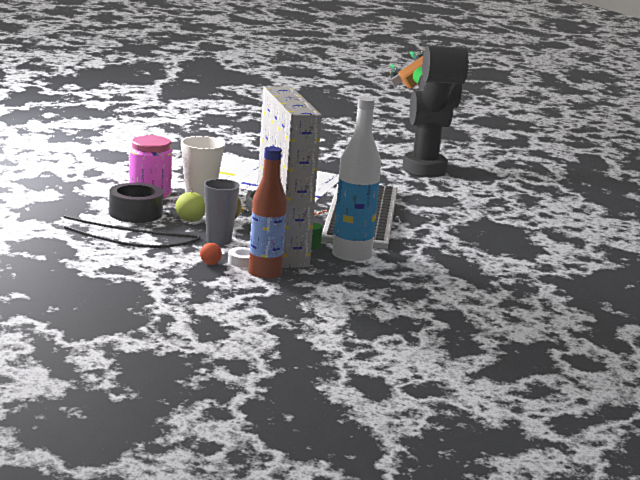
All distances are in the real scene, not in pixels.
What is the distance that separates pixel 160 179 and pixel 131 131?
20.31 inches

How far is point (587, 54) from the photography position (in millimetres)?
4330

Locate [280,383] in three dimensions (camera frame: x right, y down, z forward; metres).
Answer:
(-0.058, 0.211, 1.799)

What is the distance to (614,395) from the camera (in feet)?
6.058

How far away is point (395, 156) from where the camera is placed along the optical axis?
295.0 centimetres

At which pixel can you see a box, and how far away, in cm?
(297,164), 215.6 cm

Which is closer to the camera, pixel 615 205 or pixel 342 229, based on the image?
pixel 342 229

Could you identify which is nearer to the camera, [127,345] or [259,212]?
[127,345]

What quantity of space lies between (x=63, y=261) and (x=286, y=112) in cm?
47.6

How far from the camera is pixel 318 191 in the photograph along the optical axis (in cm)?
265.2

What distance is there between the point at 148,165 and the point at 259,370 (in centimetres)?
77.6

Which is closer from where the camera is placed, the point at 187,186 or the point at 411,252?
the point at 411,252

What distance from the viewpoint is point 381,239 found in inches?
92.74

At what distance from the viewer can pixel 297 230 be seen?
2.202 meters

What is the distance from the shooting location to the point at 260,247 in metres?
2.151

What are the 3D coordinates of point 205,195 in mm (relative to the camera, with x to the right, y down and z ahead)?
(-213, -83, 2280)

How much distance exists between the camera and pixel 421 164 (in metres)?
2.797

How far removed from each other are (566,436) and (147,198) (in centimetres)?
101.4
